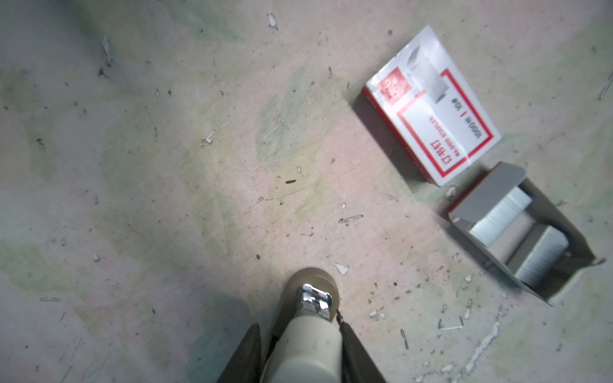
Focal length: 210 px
What's the distance to the staples at (501, 215) from the camera position? Give it in cm.
=> Approximately 10.0 cm
What's the distance to the white-and-red box at (431, 106) from the camera position? Give it in cm.
=> Approximately 8.7 cm
What's the distance to the open cardboard tray at (477, 196) from the camera position? Give it in cm.
=> Approximately 9.7 cm
What's the distance to the surface at (385, 160) from the camera position? Give it in cm.
=> Approximately 10.4 cm
What's the distance to the surface at (266, 200) from the camera position? Give it in cm.
=> Approximately 11.0 cm
